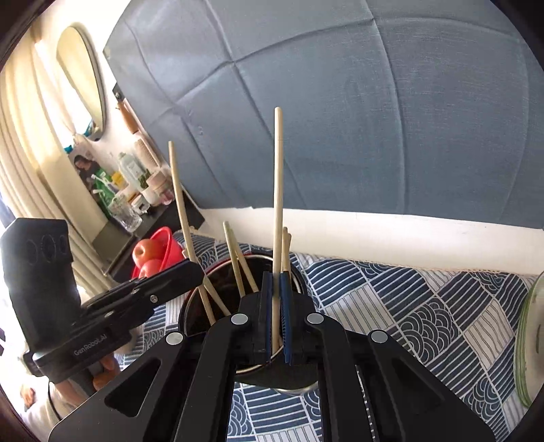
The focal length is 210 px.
Work out how far the surface at (298, 175) is from the round metal holder at (190, 306).
Between the surface at (298, 175) and the round metal holder at (190, 306), the distance is 286 millimeters.

What is the true 3D distance from the surface at (209, 321) to the surface at (357, 71)?
The surface at (209, 321) and the surface at (357, 71) are 316 millimeters apart.

Tell me the distance from the camera to the round metal holder at (190, 306).
The distance from the camera to the round metal holder at (190, 306) is 160 millimeters.

What's the z-distance of the surface at (298, 175) from the camera?
The surface at (298, 175) has a depth from the camera of 367 millimeters.

For this image, is the camera closer to the surface at (357, 71) or not, when compared with the surface at (269, 122)? Return a boolean.
true

What distance is there between the surface at (376, 301) and the surface at (169, 94)?
The distance separating the surface at (376, 301) and the surface at (169, 94) is roughly 526 millimeters.

Which is more close to camera, the surface at (169, 94) or the surface at (120, 253)?
Comparing the surface at (169, 94) and the surface at (120, 253), the smaller distance from the camera belongs to the surface at (169, 94).

whats closer to the camera the surface at (209, 321) or the surface at (376, 301)
When the surface at (209, 321) and the surface at (376, 301) are compared by distance to the camera, the closer is the surface at (209, 321).

